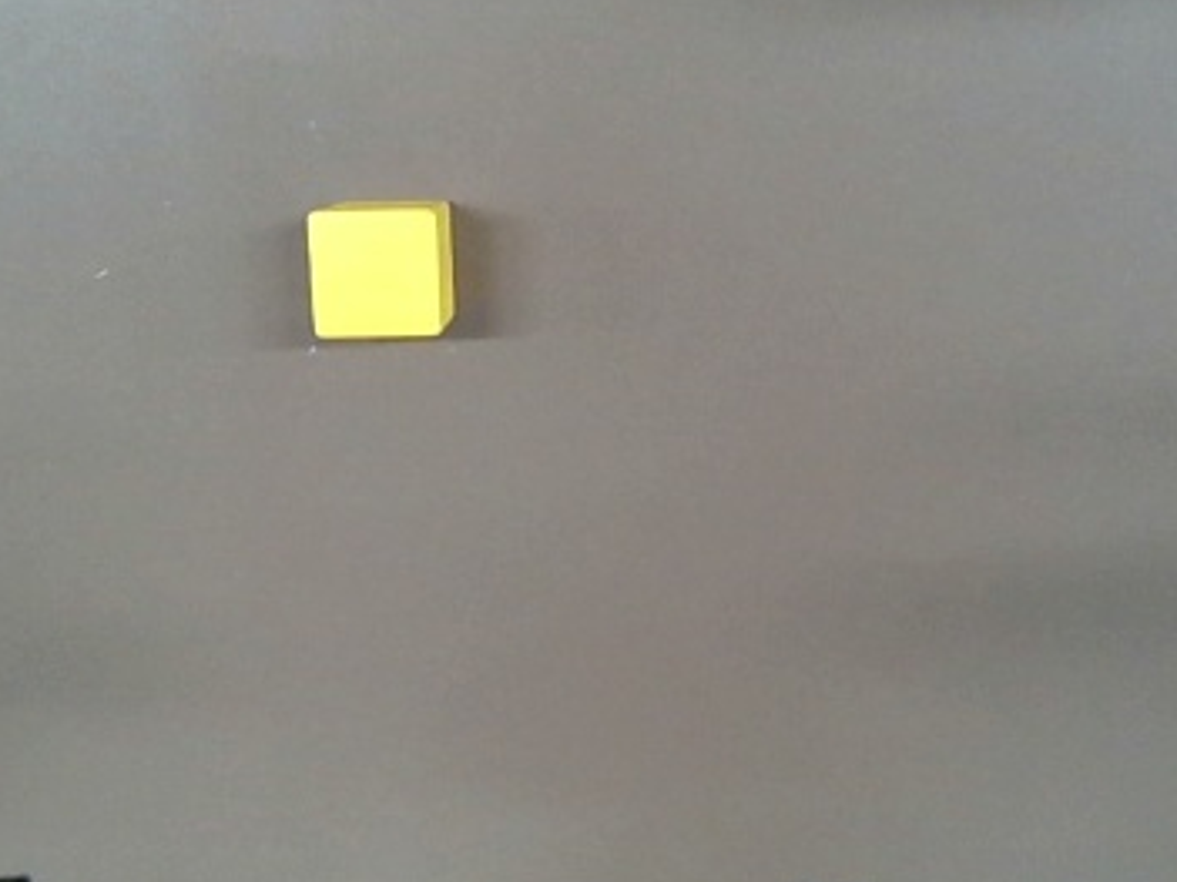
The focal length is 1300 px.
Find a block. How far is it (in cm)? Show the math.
Position in the image: (377, 269)
Endpoints: (310, 271), (454, 271)
Size in pixels = 454 - 310 = 144 px
True size ~ 5.5 cm
Depth = focal length * true size / size in pixels = 1300 * 5.5 / 144 = 49.7 cm
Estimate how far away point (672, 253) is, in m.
0.54
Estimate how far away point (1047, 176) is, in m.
0.52
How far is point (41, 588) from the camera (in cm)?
59.4
